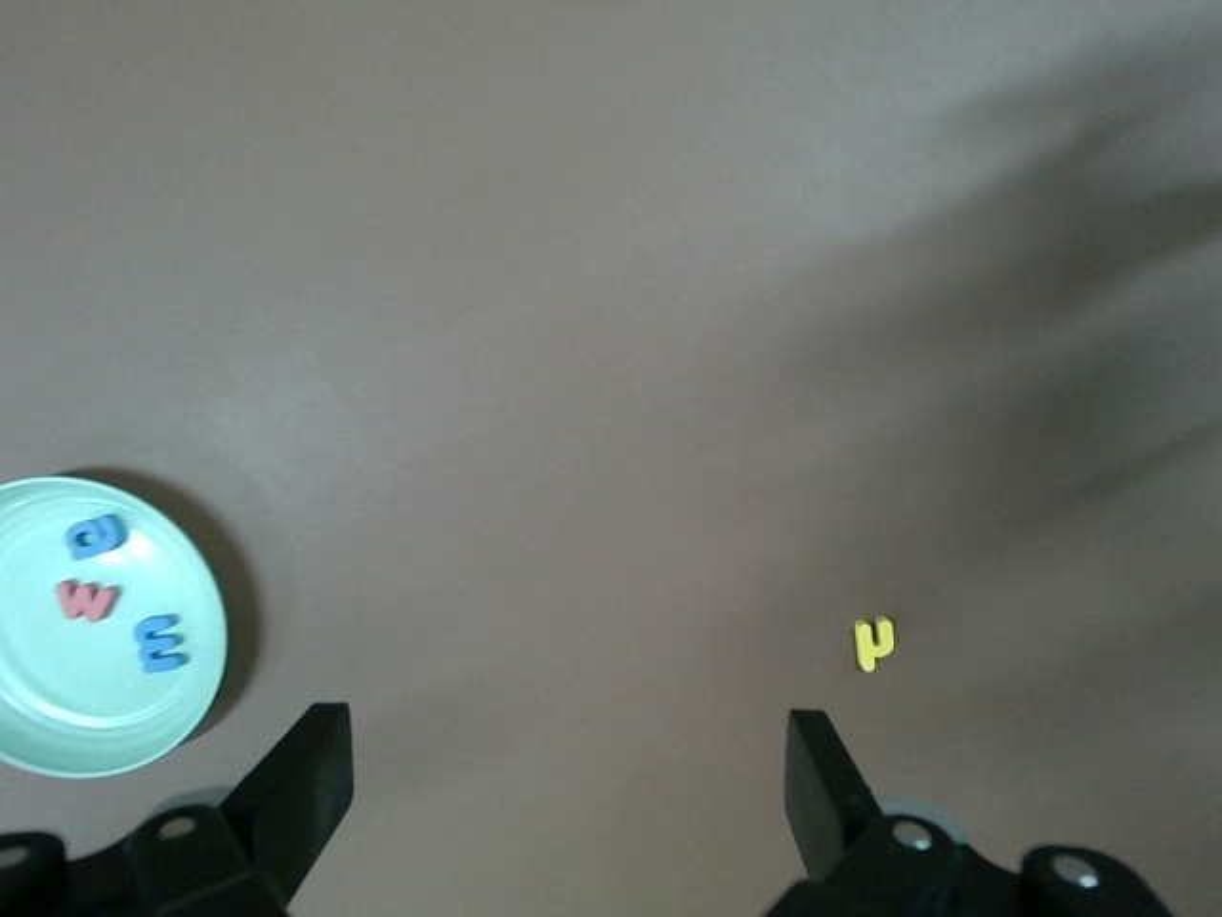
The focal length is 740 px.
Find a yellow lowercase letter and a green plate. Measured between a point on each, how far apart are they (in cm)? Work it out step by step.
Yellow lowercase letter: at (873, 640), depth ~ 50.0 cm
Green plate: at (60, 719), depth ~ 49.3 cm
Offset across the image ~ 55.0 cm
Depth offset = 50.0 - 49.3 = 0.7 cm
Total distance = sqrt(offset across the image**2 + depth offset**2) = sqrt(55.0**2 + 0.7**2) = 55.0 cm
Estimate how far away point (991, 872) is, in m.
0.10
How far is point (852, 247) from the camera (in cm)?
46.8
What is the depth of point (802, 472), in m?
0.49
